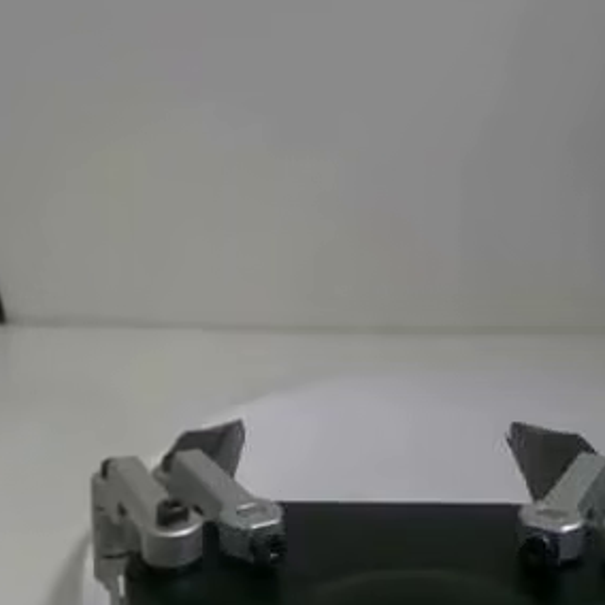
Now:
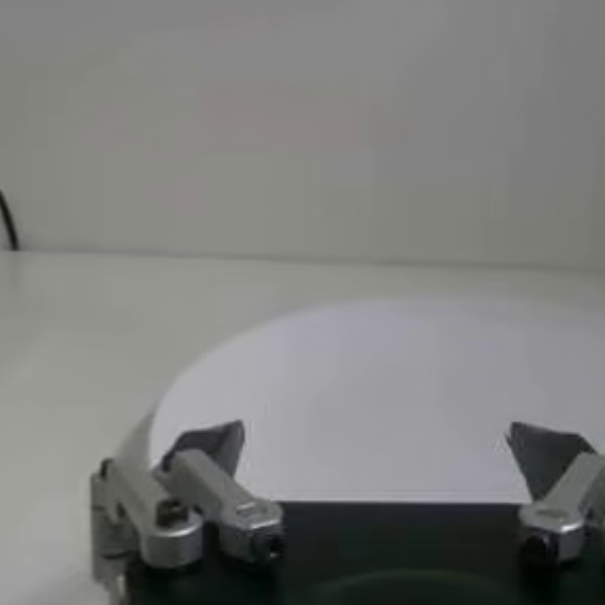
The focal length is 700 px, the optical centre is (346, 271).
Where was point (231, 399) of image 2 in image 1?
hidden
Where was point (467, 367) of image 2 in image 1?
[449, 450]
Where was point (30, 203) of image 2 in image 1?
[14, 276]
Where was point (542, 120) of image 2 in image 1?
[529, 181]
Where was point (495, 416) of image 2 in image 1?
hidden
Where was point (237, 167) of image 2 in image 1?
[220, 235]
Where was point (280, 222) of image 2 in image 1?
[265, 290]
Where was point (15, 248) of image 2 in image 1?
out of view
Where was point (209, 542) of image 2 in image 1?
on the gripper
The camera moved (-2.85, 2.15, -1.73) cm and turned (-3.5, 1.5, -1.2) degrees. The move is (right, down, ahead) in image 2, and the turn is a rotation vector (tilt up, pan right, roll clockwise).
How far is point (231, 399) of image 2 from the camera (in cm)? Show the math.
Match in image 1: hidden, so can't triangulate
Depth by eye ≈ 35.9 cm
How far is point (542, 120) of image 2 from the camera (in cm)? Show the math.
Match in image 1: (529, 181)
Lens distortion: small
Corrected for the turn = (529, 181) rotated by (3.5, -1.5, 1.2) degrees = (513, 142)
Shift in x = 513 - 542 = -29 px
Pixels from centre = 513 - 346 = 167 px
Depth = (focal length · move right - pixels from centre · move ahead) / shift = (700 · (-2.85) - 167 · (-1.73)) / (-29) = (-1995 - (-288.91)) / (-29) = -1706.09 / (-29) = 58.8 cm
